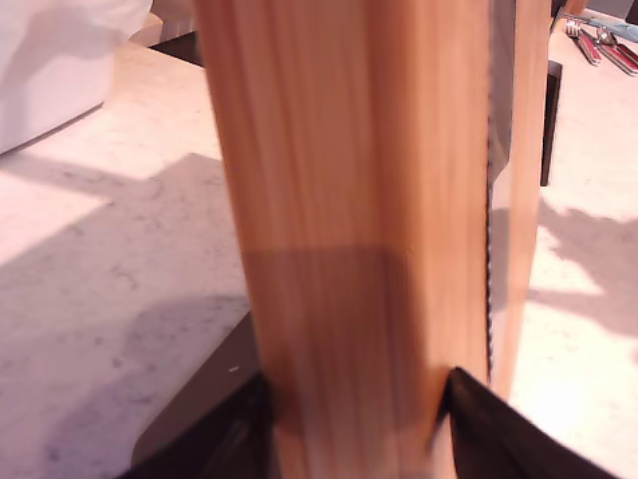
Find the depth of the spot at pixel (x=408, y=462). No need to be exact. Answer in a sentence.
The image puts the spot at pixel (x=408, y=462) at a depth of 12 centimetres.
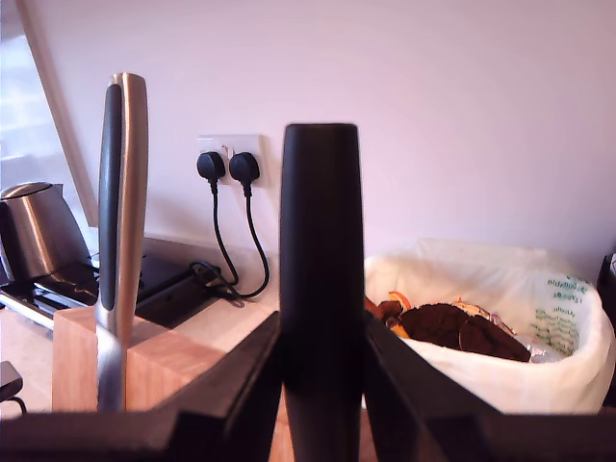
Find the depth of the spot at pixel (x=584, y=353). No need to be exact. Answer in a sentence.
The image puts the spot at pixel (x=584, y=353) at a depth of 32 centimetres.
